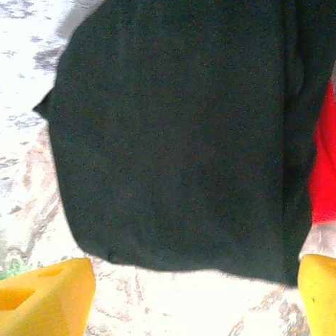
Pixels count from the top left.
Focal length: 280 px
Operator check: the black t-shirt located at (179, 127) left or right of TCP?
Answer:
left
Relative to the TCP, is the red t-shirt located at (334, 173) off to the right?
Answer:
yes
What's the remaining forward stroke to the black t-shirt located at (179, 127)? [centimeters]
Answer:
about 11.3 centimeters
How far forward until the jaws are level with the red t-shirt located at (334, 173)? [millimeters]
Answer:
about 81 millimeters
